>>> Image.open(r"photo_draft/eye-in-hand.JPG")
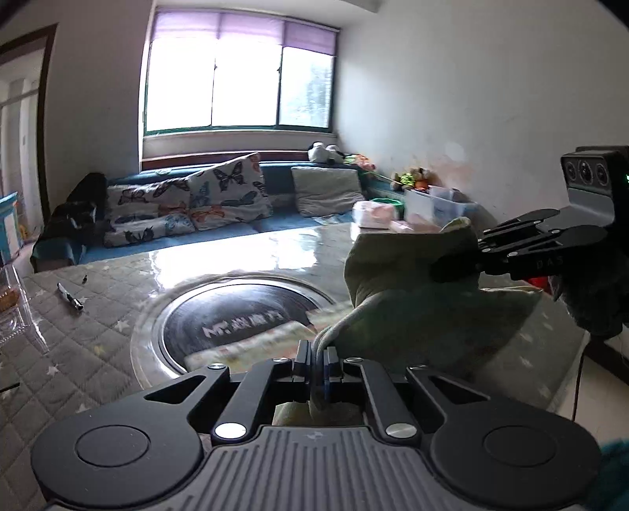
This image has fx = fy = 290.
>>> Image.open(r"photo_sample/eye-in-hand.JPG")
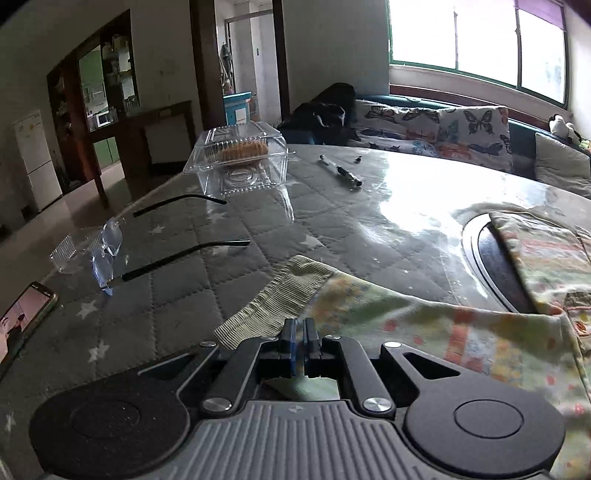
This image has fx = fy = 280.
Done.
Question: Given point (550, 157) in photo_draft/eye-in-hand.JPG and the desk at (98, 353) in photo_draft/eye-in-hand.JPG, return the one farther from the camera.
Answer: point (550, 157) in photo_draft/eye-in-hand.JPG

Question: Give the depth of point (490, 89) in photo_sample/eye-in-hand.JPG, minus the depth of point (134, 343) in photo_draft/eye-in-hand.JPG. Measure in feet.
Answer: 4.6

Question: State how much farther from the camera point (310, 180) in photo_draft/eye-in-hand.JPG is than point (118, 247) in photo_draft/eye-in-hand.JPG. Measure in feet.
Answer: 2.7

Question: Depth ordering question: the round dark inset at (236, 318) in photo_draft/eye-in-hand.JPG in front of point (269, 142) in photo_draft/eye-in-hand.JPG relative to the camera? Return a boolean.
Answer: true

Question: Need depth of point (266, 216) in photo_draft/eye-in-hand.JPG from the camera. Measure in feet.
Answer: 6.7

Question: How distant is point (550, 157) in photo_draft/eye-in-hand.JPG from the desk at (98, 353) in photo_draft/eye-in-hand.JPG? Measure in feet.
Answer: 7.0

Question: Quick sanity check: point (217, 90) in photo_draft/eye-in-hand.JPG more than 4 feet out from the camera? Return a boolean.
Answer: true

